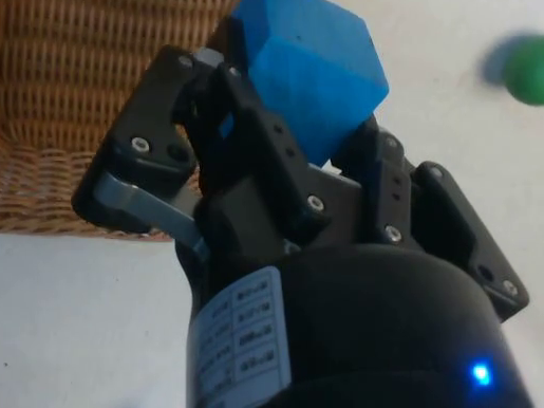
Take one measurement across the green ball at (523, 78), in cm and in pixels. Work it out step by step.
True size ≈ 3.6 cm
Opposite edges: (523, 42), (523, 102)
Apparent size = 102 − 42 = 60 px
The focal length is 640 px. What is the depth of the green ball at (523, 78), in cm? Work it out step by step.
Distance from the camera = focal length × true size / apparent size = 640 × 3.6 / 60 = 38.4 cm
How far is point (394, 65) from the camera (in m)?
0.418
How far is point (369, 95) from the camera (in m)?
0.202
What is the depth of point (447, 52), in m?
0.415
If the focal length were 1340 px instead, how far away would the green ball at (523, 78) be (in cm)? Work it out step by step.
Distance from the camera = focal length × true size / apparent size = 1340 × 3.6 / 60 = 80.4 cm
